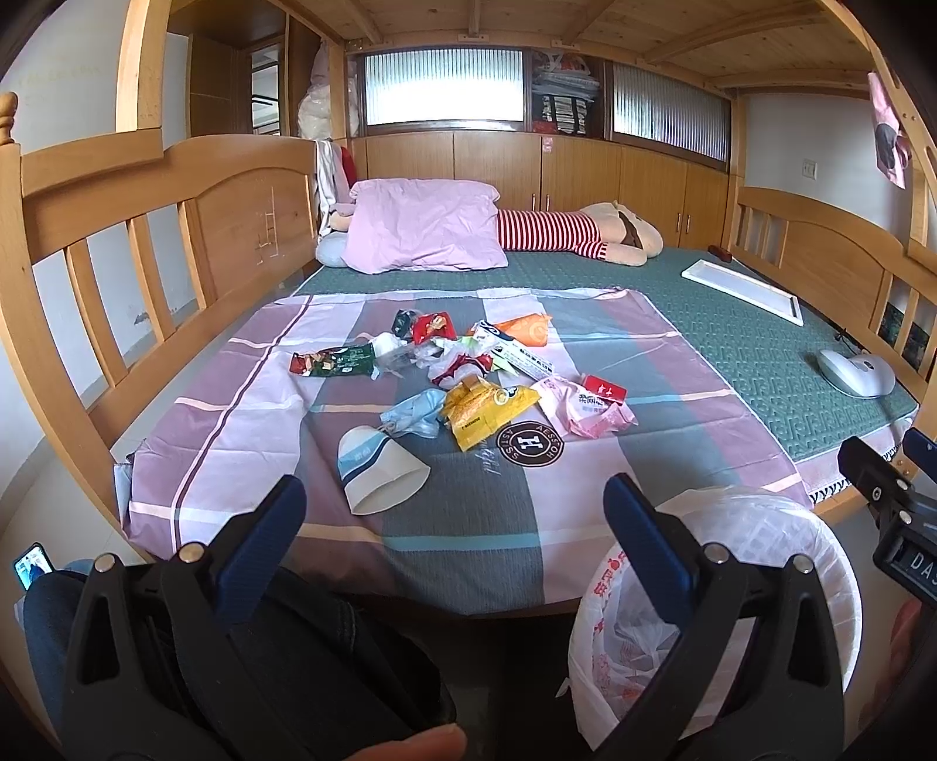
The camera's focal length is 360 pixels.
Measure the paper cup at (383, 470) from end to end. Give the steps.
Real span ~ 8.9 cm
Endpoints: (368, 426), (395, 504)
Span in pixels = sqrt((395 - 368)**2 + (504 - 426)**2) = 83 px
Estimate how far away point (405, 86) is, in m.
1.221
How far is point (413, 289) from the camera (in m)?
0.893
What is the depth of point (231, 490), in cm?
35.3
